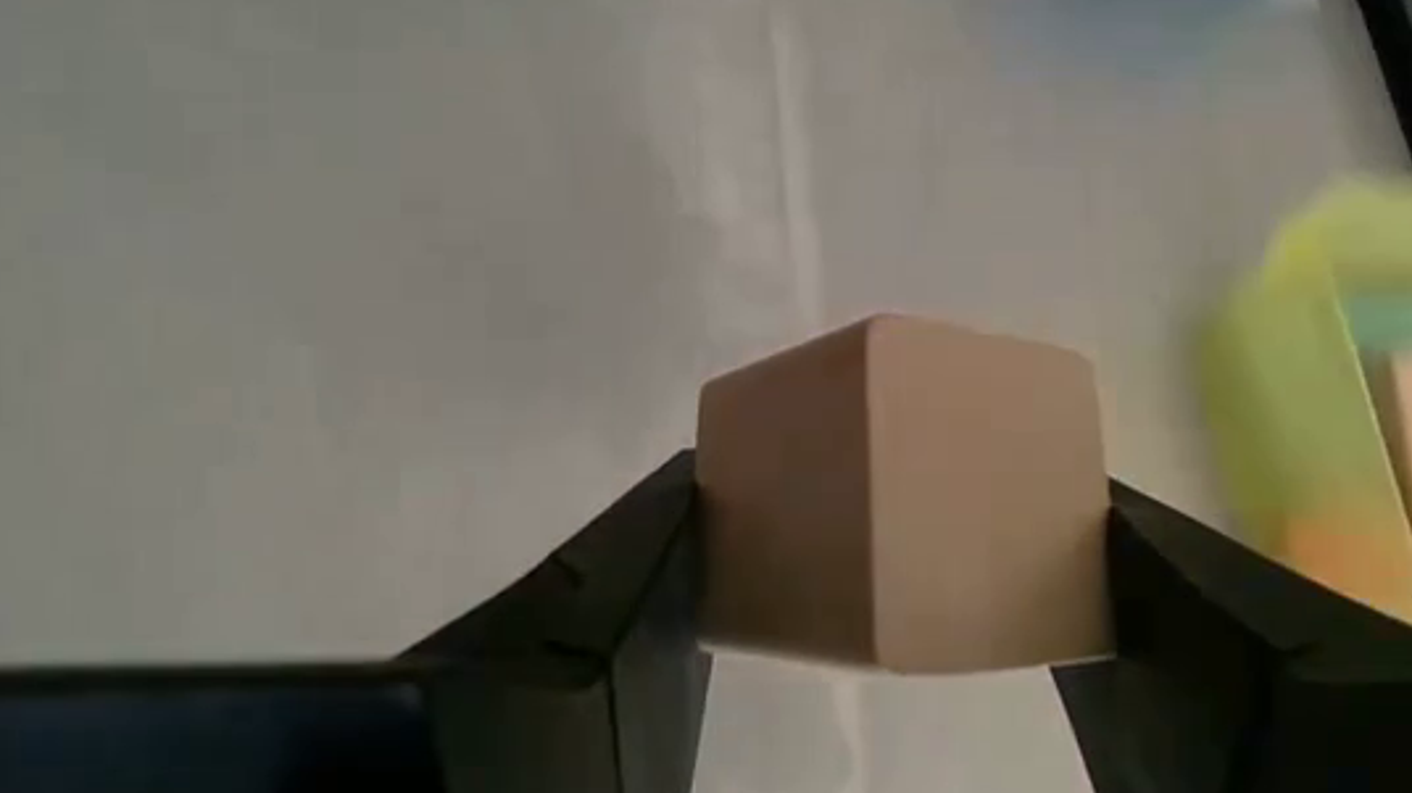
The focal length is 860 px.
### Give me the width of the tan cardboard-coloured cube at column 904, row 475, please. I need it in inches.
Roughly 1.6 inches

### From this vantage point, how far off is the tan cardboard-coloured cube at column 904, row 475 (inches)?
Roughly 2.9 inches

